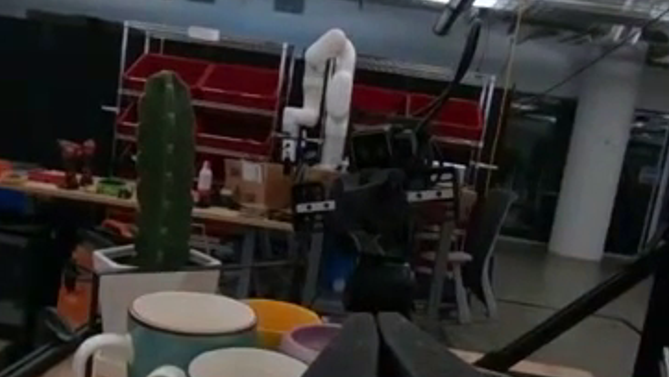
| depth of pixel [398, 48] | 475 centimeters. |
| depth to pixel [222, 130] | 379 centimeters. |
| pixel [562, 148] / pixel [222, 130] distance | 261 centimeters. |
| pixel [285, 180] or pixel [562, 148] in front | Pixel [285, 180]. |
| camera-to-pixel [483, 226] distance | 282 centimeters. |
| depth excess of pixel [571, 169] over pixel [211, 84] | 80 centimeters. |
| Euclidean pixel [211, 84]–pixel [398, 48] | 162 centimeters. |
